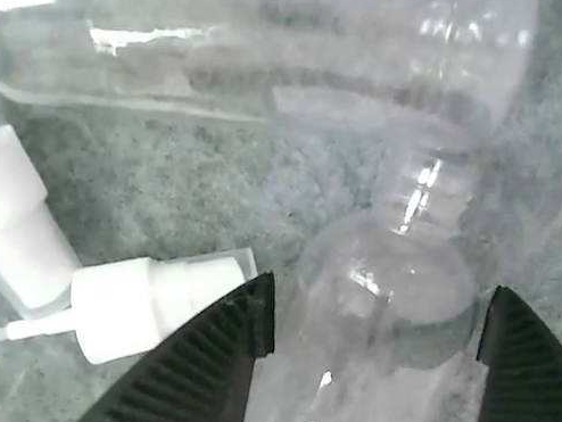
Relative to the camera, point [120, 295] sits at a depth of 12 centimetres.
Looking through the camera, point [470, 76] is about 12 centimetres away.
Point [477, 377] sits 15 centimetres from the camera.
